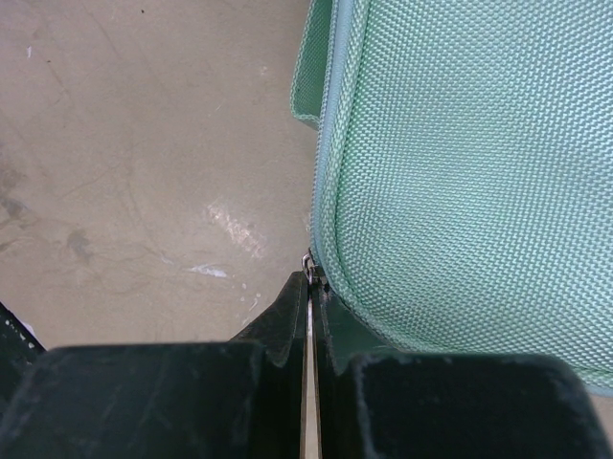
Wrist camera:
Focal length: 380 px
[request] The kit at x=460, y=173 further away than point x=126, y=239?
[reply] nope
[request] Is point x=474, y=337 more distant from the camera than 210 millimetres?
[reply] nope
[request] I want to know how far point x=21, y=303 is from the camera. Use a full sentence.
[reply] The depth of point x=21, y=303 is 25.0 centimetres.
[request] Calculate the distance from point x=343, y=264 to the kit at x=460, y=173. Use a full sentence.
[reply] Point x=343, y=264 and the kit at x=460, y=173 are 4.7 centimetres apart.
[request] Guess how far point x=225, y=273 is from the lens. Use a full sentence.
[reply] Seen from the camera, point x=225, y=273 lies at a depth of 22.3 centimetres.
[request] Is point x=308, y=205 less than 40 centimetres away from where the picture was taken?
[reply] yep
